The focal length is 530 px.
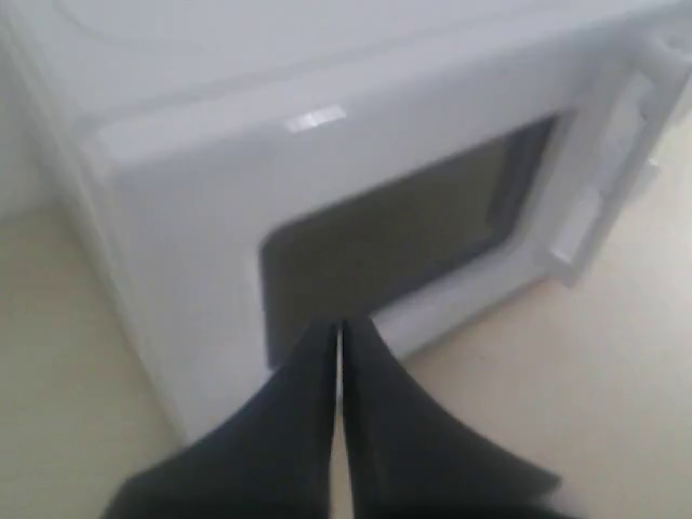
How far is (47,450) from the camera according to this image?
0.35m

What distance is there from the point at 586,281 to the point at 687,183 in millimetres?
228

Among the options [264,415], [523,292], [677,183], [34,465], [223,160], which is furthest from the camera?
[677,183]

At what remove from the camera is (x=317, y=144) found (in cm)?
22.1

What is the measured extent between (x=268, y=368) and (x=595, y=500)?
227 mm

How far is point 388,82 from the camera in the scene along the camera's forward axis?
0.24 metres

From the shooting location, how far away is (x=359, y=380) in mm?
86

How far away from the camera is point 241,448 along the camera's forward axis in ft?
0.21

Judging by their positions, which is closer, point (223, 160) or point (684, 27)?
point (223, 160)

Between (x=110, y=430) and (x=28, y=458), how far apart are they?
1.98 inches

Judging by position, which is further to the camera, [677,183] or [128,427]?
[677,183]

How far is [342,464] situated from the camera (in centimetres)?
9.9

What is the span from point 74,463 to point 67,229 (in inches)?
8.86

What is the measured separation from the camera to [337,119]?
0.22 meters

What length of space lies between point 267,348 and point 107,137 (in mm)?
146

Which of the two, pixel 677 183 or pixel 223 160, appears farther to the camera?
pixel 677 183

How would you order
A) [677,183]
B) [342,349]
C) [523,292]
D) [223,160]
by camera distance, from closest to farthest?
[342,349], [223,160], [523,292], [677,183]

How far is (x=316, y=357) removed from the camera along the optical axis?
0.305ft

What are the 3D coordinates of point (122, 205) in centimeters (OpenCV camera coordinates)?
(-7.6, -1.0, 18.4)

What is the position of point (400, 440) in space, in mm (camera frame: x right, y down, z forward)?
(7, 25, 65)

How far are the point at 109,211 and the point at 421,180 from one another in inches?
6.75

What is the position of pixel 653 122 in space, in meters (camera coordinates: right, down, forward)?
(0.186, -0.068, 0.324)

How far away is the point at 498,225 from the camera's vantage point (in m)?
0.39
